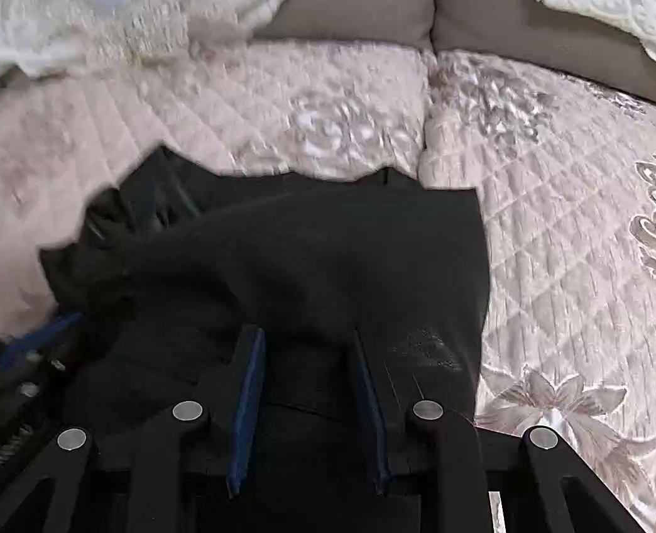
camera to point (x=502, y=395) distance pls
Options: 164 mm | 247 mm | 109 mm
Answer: 164 mm
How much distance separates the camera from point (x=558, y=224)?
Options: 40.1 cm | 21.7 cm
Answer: 21.7 cm
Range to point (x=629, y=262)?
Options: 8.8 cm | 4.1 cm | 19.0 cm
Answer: 19.0 cm
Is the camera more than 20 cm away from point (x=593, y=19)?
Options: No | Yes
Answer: Yes
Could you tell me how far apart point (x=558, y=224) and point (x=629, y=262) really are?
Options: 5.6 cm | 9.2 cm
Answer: 5.6 cm
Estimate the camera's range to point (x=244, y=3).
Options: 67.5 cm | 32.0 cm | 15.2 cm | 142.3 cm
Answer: 32.0 cm
